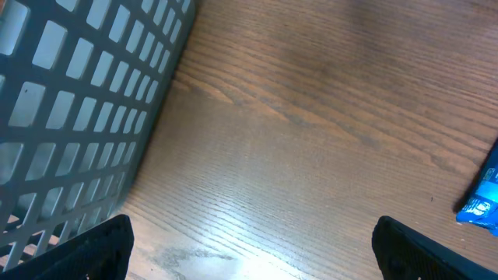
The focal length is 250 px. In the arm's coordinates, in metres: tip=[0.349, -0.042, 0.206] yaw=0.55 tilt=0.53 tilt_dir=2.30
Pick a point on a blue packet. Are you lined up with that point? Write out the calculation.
Blue packet: pixel (478, 213)
Going straight down, the gripper lands at: (267, 179)
Offset right in the picture ≈ 0.224 m
Offset up in the picture ≈ -0.031 m
Picture right, in the arm's axes = (cos(yaw), sin(yaw)) = (cos(0.55), sin(0.55)) = (0.853, 0.523)
Picture up, in the arm's axes = (-sin(yaw), cos(yaw)) = (-0.523, 0.853)
Move = offset right * picture right + offset up * picture up = 0.224 * (0.853, 0.523) + (-0.031) * (-0.523, 0.853) = (0.207, 0.091) m
Goal = tip + move = (0.349, -0.042) + (0.207, 0.091) = (0.556, 0.049) m
Distance to move = sqrt(0.207^2 + 0.091^2) = 0.226 m
Lined up (within 0.02 m)? 0.226 >= 0.02, so no
